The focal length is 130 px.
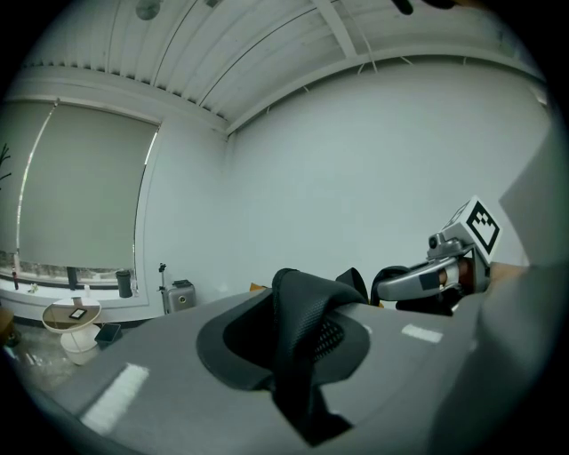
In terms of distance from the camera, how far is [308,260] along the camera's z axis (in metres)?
1.038

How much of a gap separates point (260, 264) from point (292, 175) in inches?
36.45

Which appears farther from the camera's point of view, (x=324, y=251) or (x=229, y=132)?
(x=229, y=132)

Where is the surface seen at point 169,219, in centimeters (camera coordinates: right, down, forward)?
(-137.3, -8.7, 132.3)

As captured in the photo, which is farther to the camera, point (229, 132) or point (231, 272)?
point (229, 132)

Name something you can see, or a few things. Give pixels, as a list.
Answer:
- black mesh strap (307,311)

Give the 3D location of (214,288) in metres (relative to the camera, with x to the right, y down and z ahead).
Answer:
(-1.000, 0.903, 1.717)

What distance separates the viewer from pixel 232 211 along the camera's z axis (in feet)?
5.554

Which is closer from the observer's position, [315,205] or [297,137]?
[315,205]

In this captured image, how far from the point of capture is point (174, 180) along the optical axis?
136.2cm

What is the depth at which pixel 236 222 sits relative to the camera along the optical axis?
1626 millimetres

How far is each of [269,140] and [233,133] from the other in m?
0.993

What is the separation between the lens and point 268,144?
1.424 metres

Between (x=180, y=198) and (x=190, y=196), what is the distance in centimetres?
14.3

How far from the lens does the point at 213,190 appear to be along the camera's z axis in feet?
5.855

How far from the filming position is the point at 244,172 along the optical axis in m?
1.619

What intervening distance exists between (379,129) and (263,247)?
1.450m

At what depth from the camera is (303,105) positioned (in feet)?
3.871
